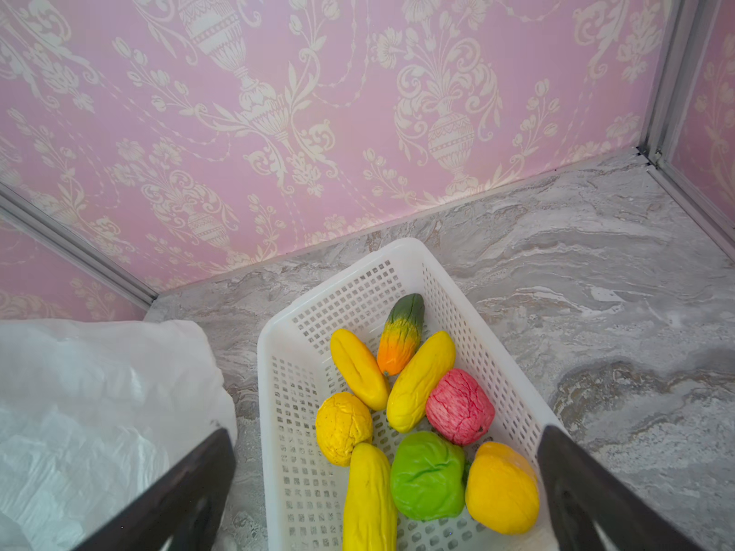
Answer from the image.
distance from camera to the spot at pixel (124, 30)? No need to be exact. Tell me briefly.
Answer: Roughly 453 mm from the viewpoint.
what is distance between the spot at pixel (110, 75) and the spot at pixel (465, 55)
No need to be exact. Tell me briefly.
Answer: Straight line: 547 mm.
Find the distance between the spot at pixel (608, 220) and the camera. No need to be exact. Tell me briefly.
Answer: Roughly 440 mm.
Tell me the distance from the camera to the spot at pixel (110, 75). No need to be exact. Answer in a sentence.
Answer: The spot at pixel (110, 75) sits about 498 mm away.
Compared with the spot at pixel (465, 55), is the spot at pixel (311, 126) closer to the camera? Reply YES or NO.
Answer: NO
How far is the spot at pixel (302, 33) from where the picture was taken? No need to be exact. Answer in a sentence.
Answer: I'd estimate 439 mm.
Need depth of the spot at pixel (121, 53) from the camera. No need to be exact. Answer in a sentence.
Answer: The spot at pixel (121, 53) sits about 475 mm away.
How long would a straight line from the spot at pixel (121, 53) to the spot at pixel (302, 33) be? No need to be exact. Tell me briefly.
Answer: Roughly 277 mm in a straight line.
